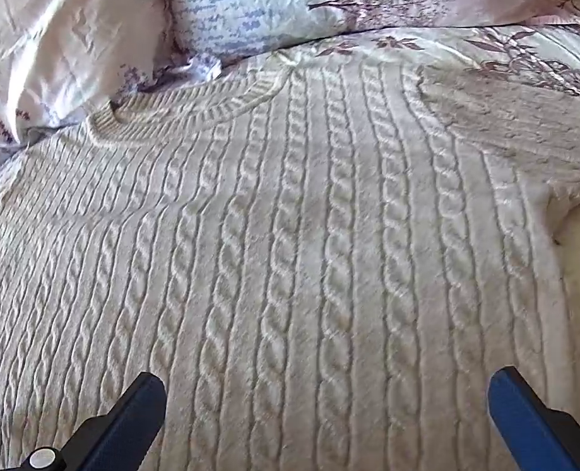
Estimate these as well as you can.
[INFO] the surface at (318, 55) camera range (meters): 0.346
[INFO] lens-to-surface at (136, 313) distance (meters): 0.194
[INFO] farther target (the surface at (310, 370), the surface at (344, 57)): surface at (344, 57)
